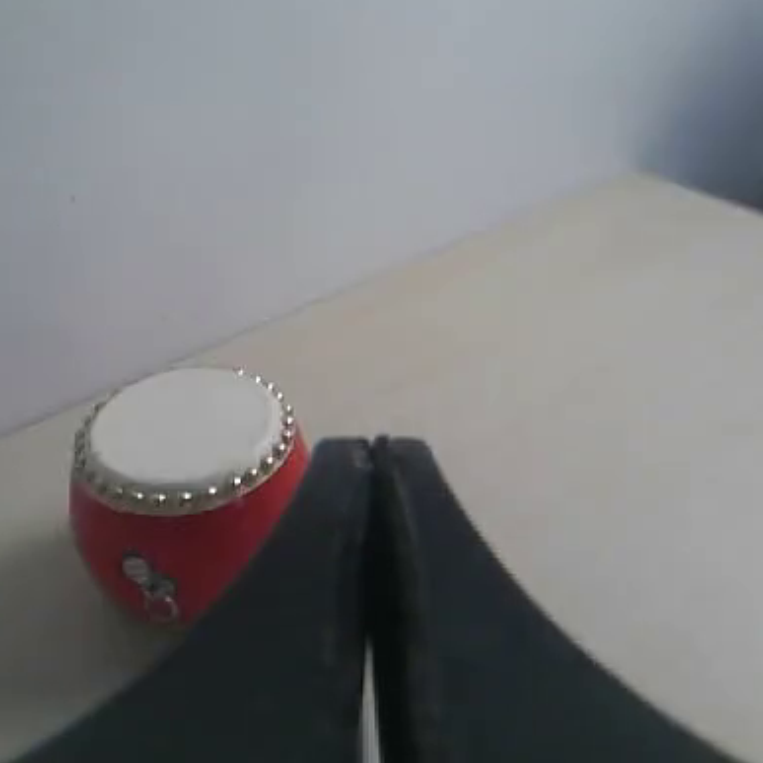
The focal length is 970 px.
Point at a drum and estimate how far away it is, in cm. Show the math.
Position in the image: (184, 487)
Edge pixels: (95, 579), (259, 377)
Apparent span = √((259 - 95)² + (579 - 377)²) = 260 px
Actual span ≈ 14.0 cm
Depth = focal length · actual span / apparent span = 970 · 14.0 / 260 = 52.2 cm
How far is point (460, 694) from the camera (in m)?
0.067
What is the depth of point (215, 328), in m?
0.800
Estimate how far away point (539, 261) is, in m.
0.922
